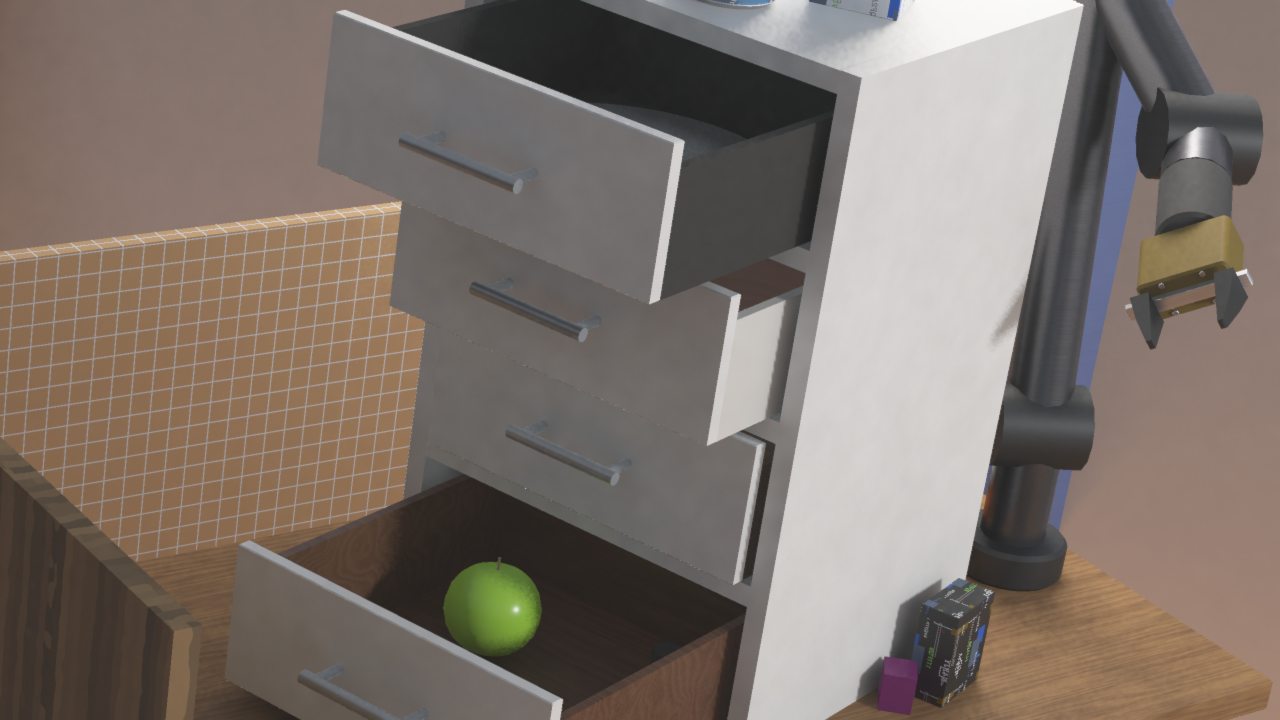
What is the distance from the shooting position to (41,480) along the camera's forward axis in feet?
6.954

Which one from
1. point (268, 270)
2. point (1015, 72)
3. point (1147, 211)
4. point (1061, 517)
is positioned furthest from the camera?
point (1147, 211)

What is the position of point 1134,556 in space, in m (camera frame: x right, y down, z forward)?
(0.737, 0.293, 4.755)

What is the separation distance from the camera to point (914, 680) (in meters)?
2.568

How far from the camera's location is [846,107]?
224.9 centimetres

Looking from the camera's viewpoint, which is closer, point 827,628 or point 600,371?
point 600,371

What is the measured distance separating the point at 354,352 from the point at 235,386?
130 mm

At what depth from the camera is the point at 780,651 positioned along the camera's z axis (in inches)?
96.35

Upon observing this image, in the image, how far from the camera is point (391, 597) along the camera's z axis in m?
2.573

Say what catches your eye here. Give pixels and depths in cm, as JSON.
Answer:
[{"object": "box", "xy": [951, 640], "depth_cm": 257.5}]

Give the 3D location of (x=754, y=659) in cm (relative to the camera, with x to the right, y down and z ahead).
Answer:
(8.7, 22.8, 242.3)

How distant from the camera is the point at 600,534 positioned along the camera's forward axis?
2485 millimetres

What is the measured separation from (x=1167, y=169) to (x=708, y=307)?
52.3 cm

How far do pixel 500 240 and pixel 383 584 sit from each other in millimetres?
437

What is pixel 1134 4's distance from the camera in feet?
8.728

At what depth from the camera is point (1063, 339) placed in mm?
2752

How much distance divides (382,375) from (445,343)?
0.584 meters

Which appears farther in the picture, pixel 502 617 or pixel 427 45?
pixel 502 617
